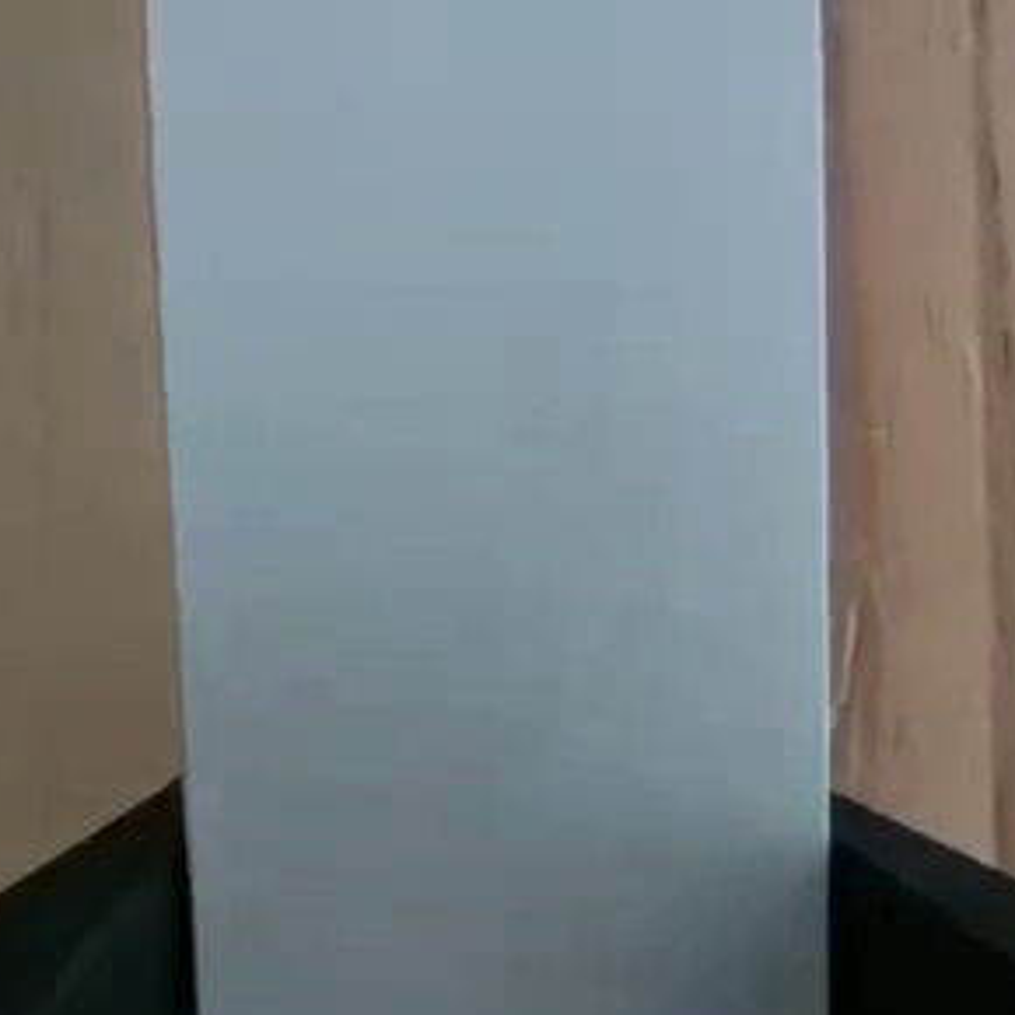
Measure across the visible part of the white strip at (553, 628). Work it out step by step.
Real span ~ 4.6 cm
Endpoints: (182, 633), (822, 626)
Span in pixels = sqrt((822 - 182)**2 + (633 - 626)**2) = 640 px
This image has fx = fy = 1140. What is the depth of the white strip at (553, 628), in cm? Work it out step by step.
Depth = focal length * real span / span in pixels = 1140 * 4.6 / 640 = 8.2 cm
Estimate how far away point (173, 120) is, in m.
0.077
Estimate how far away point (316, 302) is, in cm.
7.9
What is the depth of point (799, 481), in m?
0.080
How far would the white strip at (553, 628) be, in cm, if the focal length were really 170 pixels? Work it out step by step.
Depth = focal length * real span / span in pixels = 170 * 4.6 / 640 = 1.2 cm
